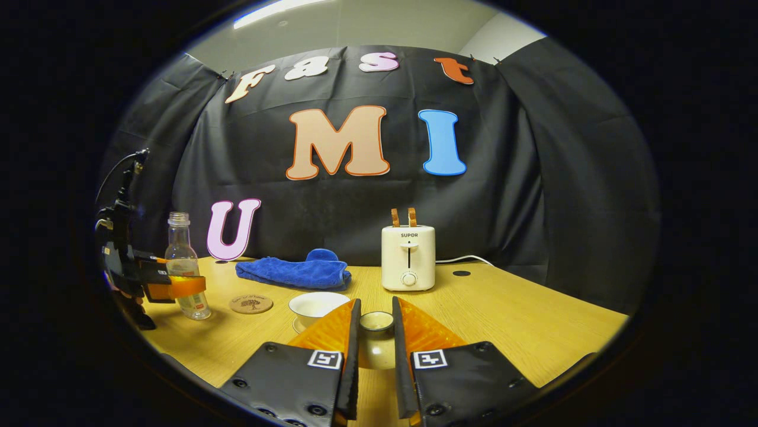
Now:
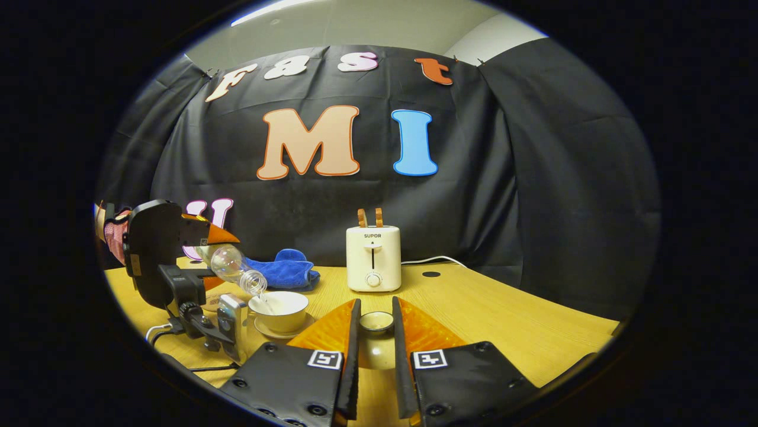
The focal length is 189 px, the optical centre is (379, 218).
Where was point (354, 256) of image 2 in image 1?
[390, 255]
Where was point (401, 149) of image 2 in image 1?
[429, 148]
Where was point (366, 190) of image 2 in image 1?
[397, 190]
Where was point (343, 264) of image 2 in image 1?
[378, 264]
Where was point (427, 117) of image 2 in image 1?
[453, 117]
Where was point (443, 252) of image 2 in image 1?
[472, 252]
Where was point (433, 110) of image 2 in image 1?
[458, 110]
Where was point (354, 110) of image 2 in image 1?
[381, 110]
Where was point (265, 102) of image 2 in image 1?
[289, 102]
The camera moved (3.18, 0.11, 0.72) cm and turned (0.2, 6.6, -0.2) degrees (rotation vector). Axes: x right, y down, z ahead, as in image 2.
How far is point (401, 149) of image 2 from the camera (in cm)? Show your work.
In image 1: (429, 148)
Lens distortion: too large to triangulate
Depth by eye ~ 64.3 cm
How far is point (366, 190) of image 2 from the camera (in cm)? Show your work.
In image 1: (397, 190)
Lens distortion: small
With the camera's turn undone = (397, 190) rotated by (-0.2, -6.6, 0.2) degrees = (375, 191)
Shift in x = 375 - 366 = 9 px, too small to triangulate
Depth by eye ~ 65.1 cm
